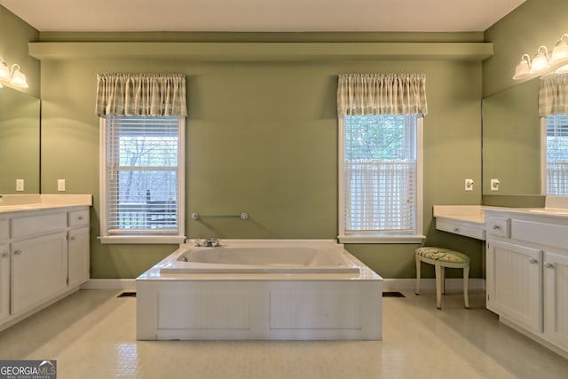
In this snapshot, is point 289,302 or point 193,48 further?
point 193,48

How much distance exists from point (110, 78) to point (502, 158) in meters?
3.84

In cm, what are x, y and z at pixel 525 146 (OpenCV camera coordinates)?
(206, -37, 271)

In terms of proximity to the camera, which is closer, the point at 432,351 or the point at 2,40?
the point at 432,351

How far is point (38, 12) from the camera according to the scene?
2824 millimetres

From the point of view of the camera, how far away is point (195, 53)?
301cm

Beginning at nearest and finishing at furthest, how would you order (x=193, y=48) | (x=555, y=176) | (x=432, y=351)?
(x=432, y=351) < (x=555, y=176) < (x=193, y=48)

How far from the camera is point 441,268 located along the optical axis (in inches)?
109

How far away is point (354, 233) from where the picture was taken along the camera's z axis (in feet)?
10.6

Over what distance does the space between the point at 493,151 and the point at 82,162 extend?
4.05m

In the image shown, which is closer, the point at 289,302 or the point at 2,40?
the point at 289,302

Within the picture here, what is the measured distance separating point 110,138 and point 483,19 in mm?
3766

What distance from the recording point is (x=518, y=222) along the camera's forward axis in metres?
2.13

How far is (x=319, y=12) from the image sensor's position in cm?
280

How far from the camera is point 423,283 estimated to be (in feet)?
10.5

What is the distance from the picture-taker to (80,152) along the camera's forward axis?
3.17 meters

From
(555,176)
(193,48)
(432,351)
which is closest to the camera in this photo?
(432,351)

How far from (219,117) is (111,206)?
4.63ft

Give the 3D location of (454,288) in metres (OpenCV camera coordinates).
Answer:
(1.74, 1.00, 3.22)

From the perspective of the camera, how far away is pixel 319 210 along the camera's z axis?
3193 millimetres

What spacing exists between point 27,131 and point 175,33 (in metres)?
1.69

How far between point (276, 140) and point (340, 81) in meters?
0.85

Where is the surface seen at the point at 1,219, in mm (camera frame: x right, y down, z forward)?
(-1893, 202, 2123)
